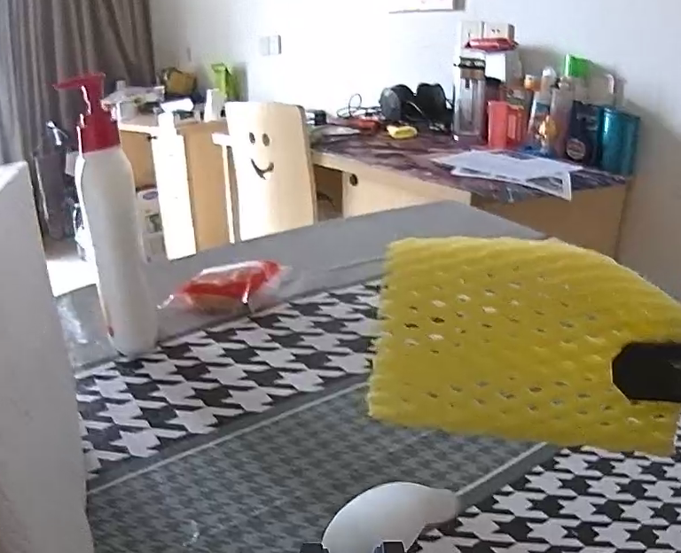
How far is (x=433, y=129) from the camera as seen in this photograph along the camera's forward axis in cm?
137.0

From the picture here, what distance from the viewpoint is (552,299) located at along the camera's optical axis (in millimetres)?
171

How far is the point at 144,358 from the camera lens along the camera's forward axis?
0.36 metres

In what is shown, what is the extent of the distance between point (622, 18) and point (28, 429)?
1334 mm

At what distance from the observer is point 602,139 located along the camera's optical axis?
1.10 m

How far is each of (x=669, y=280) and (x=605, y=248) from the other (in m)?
0.17

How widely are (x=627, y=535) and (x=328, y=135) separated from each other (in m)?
1.16

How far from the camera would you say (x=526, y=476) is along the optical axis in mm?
252

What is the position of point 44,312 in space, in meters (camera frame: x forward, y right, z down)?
(0.225, -0.135, 0.010)

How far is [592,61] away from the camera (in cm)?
114.0

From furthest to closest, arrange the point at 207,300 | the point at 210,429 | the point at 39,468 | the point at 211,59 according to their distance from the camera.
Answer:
the point at 211,59 → the point at 207,300 → the point at 210,429 → the point at 39,468

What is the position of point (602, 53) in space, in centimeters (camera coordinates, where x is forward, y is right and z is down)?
(111.4, 59.3, -56.4)

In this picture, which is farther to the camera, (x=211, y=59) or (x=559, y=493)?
(x=211, y=59)

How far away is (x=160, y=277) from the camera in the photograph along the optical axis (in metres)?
0.50

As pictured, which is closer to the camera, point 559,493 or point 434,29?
point 559,493

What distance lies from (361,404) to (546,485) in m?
0.12

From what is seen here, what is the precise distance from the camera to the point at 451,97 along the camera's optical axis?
150.8cm
